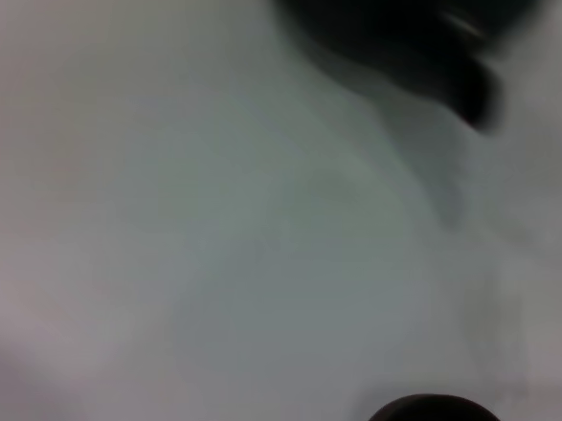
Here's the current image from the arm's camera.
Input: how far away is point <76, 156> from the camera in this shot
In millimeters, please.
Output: Point <76, 156> sits about 211 millimeters away.
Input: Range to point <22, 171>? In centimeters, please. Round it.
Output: Close to 21 centimeters.
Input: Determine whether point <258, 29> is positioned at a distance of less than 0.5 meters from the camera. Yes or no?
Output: Yes.
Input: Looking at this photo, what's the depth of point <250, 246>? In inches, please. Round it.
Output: About 8 inches from the camera.
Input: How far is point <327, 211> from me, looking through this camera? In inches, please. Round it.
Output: I'd say 9 inches.
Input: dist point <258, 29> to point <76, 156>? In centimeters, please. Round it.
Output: roughly 9 centimeters
